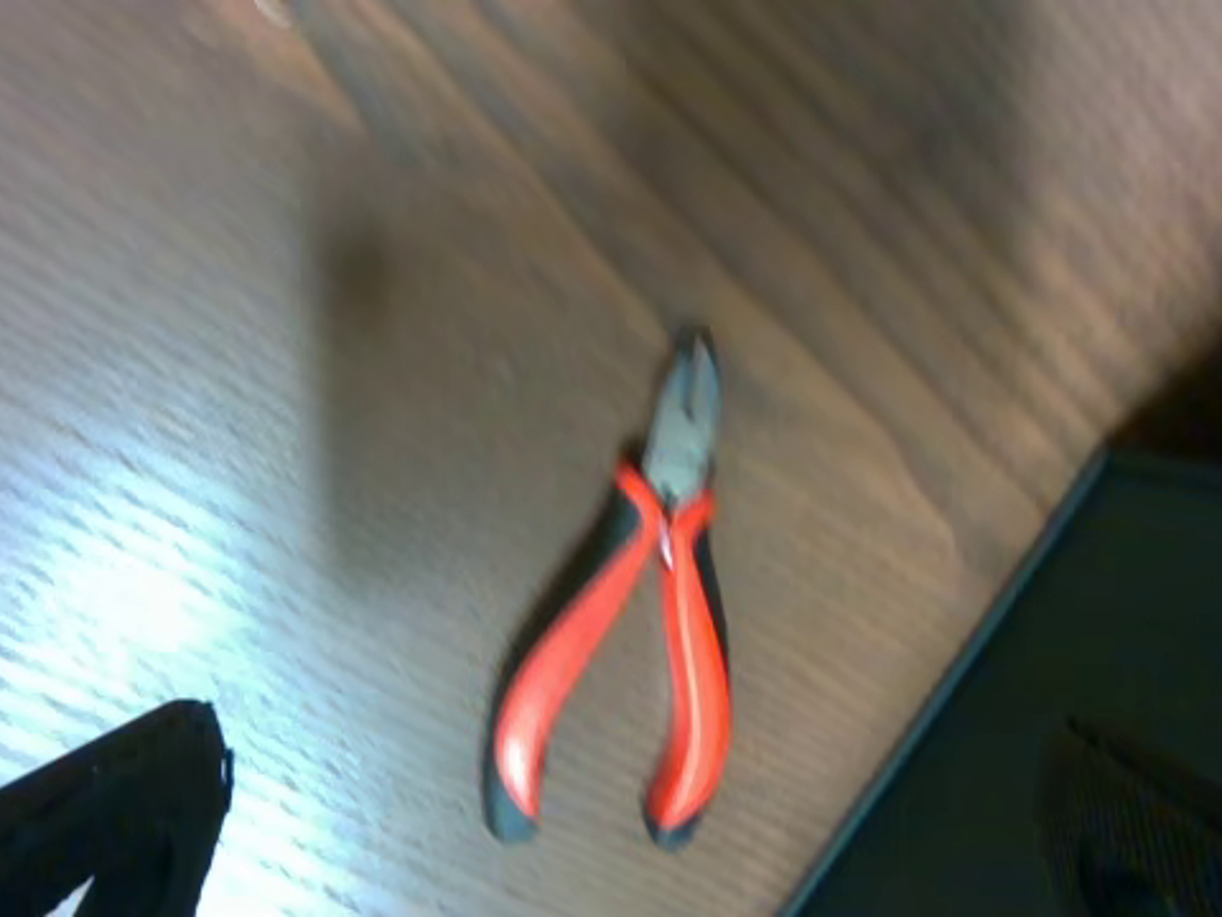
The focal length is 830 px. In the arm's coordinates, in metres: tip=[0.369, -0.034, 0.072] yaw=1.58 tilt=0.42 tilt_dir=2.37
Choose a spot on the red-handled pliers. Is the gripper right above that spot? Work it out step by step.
Red-handled pliers: pixel (658, 513)
Where the gripper would land: (510, 559)
Error right in the picture ≈ 0.028 m
Error up in the picture ≈ 0.011 m
Picture right, in the arm's axes = (cos(yaw), sin(yaw)) = (cos(1.58), sin(1.58)) = (-0.009, 1.000)
Picture up, in the arm's axes = (-sin(yaw), cos(yaw)) = (-1.000, -0.009)
Move = error right × picture right + error up × picture up = 0.028 × (-0.009, 1.000) + 0.011 × (-1.000, -0.009) = (-0.011, 0.028) m
Goal = tip + move = (0.369, -0.034) + (-0.011, 0.028) = (0.358, -0.006) m
Distance to move = √((-0.011)² + 0.028²) = 0.030 m
Lined up (within 0.02 m)? 0.030 ≥ 0.02, so no
